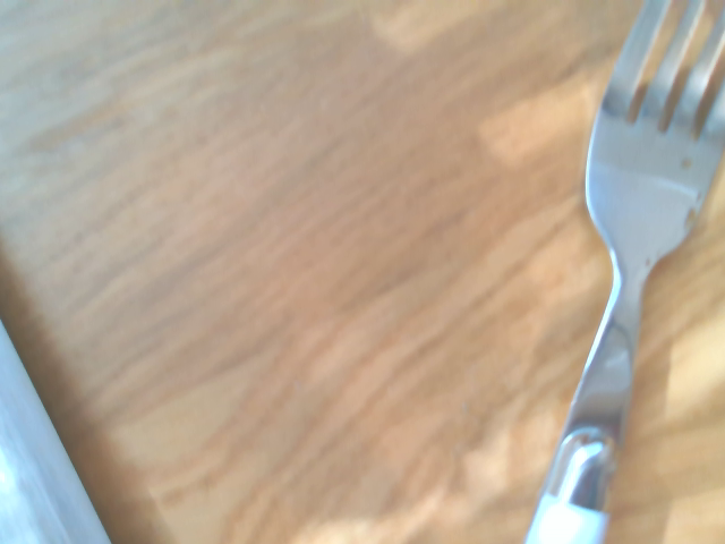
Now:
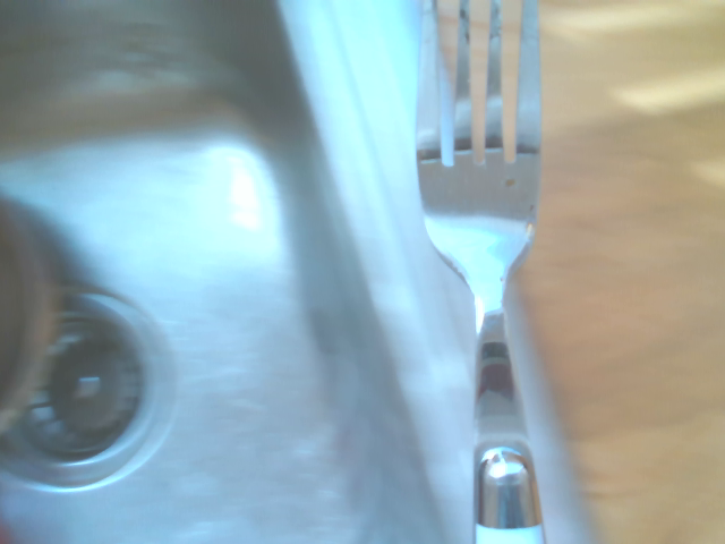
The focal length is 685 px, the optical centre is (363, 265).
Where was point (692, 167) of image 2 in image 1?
out of view
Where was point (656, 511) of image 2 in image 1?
[334, 463]
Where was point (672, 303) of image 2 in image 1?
[296, 164]
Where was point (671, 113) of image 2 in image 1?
out of view
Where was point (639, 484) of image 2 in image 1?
[302, 432]
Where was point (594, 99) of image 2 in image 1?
out of view
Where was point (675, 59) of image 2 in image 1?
out of view
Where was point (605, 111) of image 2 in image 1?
out of view
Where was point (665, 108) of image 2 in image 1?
out of view
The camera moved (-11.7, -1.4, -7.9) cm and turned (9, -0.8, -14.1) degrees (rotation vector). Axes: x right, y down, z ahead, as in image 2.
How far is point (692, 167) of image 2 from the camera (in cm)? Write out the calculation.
In image 1: out of view, so can't triangulate
Depth ≈ 24.5 cm
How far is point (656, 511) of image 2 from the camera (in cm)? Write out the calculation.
In image 1: (334, 463)
Lens distortion: small
Without the rotation = (334, 463) rotated by (-9, 0.8, 14.1) degrees = (278, 572)
Parallax in x = 278 - 656 = -378 px
Pixels from centre = 278 - 363 = -85 px
Depth = (focal length · move right - pixels from centre · move ahead) / parallax = (685 · (-11.7) - (-85) · (-7.9)) / (-378) = (-8014.5 - 671.5) / (-378) = -8686 / (-378) = 23.0 cm
